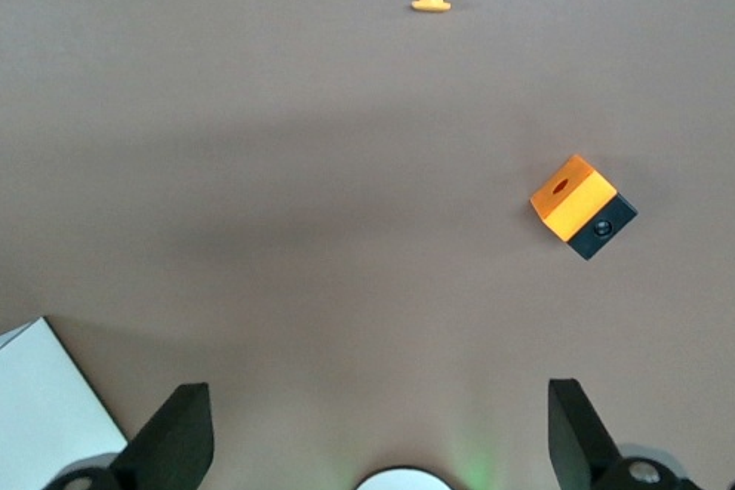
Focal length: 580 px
Looking down the gripper's axis, the fingertips are behind the orange block located at <581, 206> by 400 mm.
In the photo, the orange block located at <581, 206> is found to the right of the gripper.
